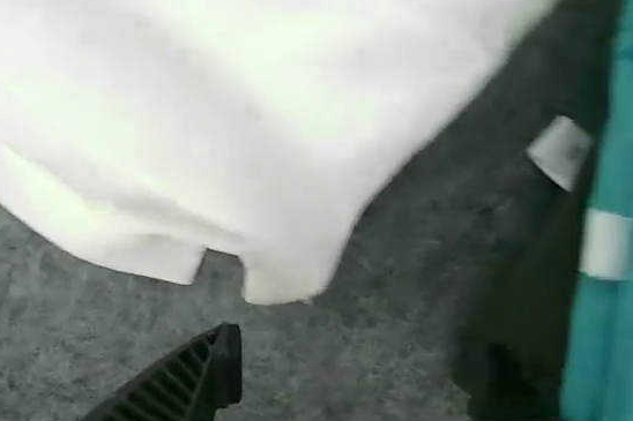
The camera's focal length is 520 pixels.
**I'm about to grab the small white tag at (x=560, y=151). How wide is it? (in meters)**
Around 0.015 m, I'd say.

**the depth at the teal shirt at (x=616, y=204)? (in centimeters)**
That's 11.7 cm.

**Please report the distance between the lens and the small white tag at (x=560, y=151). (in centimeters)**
Roughly 14.4 cm.

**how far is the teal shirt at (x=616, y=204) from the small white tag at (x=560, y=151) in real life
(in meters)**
Around 0.033 m.

